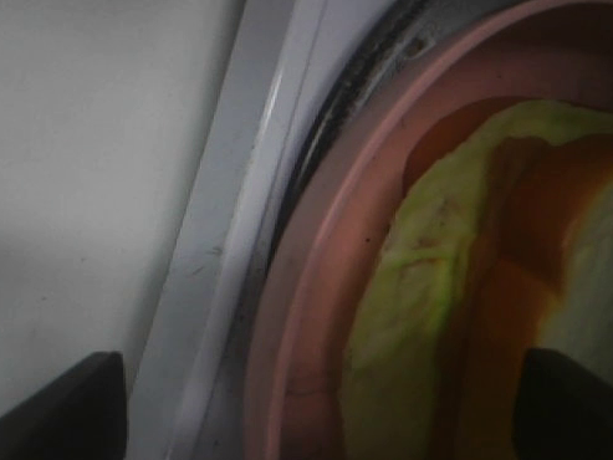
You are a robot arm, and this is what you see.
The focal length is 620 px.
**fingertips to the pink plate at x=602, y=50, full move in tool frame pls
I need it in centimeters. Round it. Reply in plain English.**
9 cm to the right, 6 cm up and 10 cm forward to get there.

